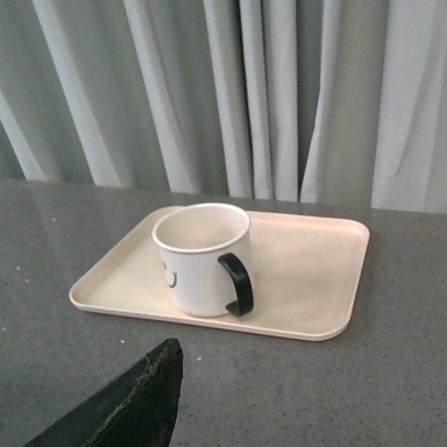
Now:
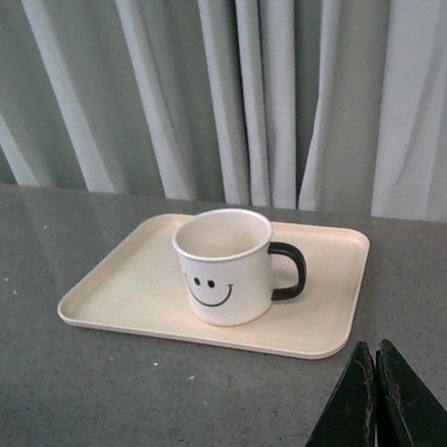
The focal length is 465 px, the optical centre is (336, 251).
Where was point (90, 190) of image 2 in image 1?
[96, 184]
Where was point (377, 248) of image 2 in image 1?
[377, 238]
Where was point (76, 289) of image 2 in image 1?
[86, 277]
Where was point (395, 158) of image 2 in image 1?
[394, 152]
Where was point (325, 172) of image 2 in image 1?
[326, 166]
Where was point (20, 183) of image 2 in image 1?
[28, 177]
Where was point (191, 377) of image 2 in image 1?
[198, 358]
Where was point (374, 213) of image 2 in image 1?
[373, 205]
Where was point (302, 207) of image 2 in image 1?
[303, 200]
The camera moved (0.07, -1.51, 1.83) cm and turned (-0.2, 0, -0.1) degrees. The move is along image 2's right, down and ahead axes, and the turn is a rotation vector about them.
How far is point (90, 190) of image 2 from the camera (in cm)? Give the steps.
In image 1: (96, 184)
Lens distortion: small
With the camera's turn undone = (96, 184) rotated by (0.2, 0, 0.1) degrees = (96, 182)
Disparity in y = 182 - 190 = -8 px, too small to triangulate
Depth: about 73.9 cm
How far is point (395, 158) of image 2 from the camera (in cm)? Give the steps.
In image 1: (394, 152)
Lens distortion: small
With the camera's turn undone = (394, 152) rotated by (0.2, 0, 0.1) degrees = (394, 150)
Disparity in y = 150 - 158 = -8 px, too small to triangulate
Depth: about 59.6 cm
